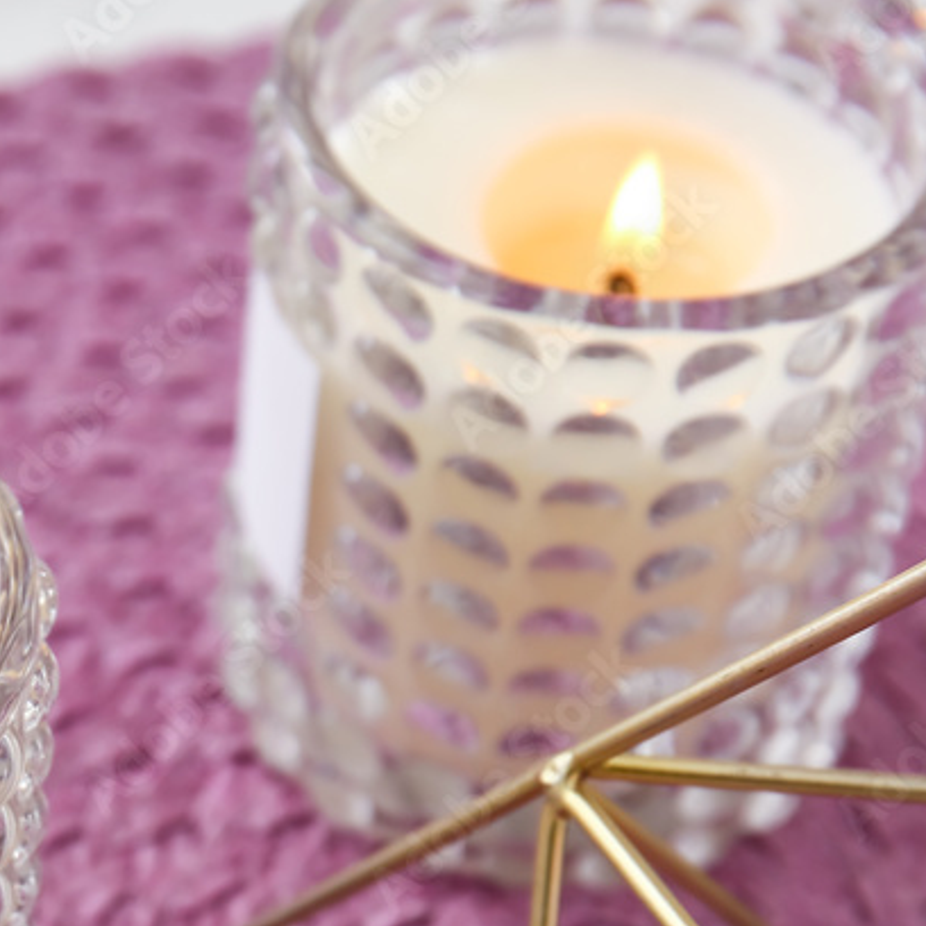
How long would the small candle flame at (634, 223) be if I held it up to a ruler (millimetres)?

about 15 mm

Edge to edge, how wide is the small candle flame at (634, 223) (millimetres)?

about 6 mm

